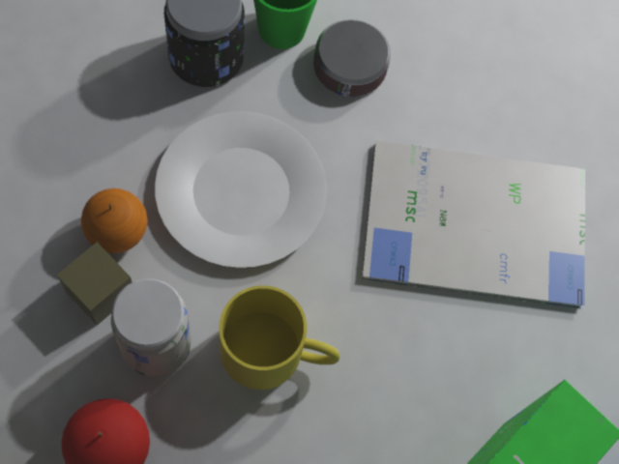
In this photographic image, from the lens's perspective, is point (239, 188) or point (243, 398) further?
point (239, 188)

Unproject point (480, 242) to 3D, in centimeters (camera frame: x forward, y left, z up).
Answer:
(102.5, -18.1, -1.1)

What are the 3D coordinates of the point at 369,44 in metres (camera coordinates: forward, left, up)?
(1.078, -0.068, 0.209)

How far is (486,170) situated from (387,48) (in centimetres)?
17.5

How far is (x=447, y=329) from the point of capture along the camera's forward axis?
997mm

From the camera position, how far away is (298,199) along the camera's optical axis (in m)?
1.029

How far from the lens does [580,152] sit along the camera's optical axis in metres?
1.087

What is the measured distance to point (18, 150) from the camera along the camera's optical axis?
1036 millimetres

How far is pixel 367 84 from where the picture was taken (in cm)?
106.7

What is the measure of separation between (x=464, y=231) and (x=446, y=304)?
0.083 m

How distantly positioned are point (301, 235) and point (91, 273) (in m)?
0.218

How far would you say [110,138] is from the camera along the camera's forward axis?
104.9cm

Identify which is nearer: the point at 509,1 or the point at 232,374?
the point at 232,374

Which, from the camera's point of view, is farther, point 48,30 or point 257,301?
point 48,30

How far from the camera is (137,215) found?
0.963 metres

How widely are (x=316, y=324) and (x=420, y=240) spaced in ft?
0.469

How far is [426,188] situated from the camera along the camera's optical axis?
1.043m
